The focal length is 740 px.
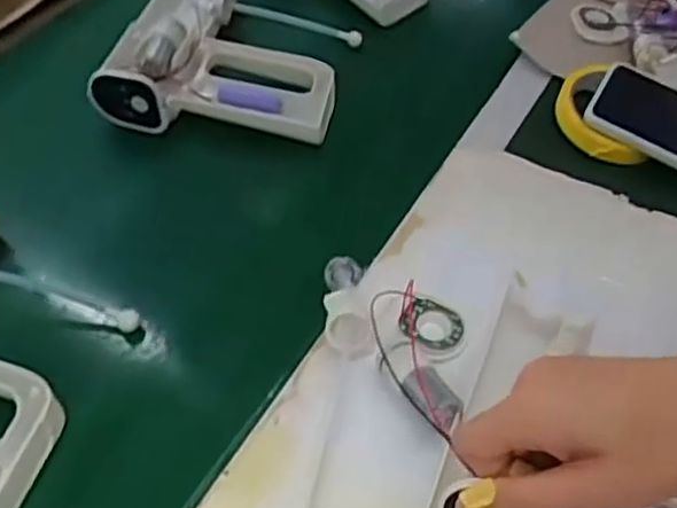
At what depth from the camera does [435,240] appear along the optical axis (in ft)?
1.67

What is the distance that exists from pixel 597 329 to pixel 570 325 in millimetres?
17

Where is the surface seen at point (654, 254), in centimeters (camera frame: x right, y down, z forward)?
(21.8, 0.0, 48.7)

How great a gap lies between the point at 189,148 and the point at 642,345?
0.40m

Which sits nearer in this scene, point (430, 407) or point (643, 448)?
point (643, 448)

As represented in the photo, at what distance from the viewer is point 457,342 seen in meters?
0.45

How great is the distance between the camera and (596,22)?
666mm

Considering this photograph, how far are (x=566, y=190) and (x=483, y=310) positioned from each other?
0.14 meters

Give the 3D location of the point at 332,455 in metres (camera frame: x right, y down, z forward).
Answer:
(-0.003, 0.112, 0.403)

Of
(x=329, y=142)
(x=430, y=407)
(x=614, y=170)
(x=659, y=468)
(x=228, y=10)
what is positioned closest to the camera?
(x=659, y=468)

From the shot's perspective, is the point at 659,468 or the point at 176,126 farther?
the point at 176,126

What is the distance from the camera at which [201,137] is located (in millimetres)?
637

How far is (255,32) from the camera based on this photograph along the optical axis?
715 millimetres

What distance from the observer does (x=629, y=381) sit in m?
0.29

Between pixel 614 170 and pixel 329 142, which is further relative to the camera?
pixel 329 142

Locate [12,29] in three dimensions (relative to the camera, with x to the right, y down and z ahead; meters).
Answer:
(-0.292, -0.201, 0.740)

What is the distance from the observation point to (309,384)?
436 mm

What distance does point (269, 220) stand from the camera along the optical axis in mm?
668

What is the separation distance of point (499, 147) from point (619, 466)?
33.9 cm

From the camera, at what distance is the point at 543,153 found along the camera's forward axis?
1.844 ft

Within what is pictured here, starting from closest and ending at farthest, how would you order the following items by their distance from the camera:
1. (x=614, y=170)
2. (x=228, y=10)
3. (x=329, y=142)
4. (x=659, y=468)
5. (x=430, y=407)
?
(x=659, y=468) → (x=430, y=407) → (x=614, y=170) → (x=329, y=142) → (x=228, y=10)

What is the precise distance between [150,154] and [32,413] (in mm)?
280

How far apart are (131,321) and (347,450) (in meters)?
0.17
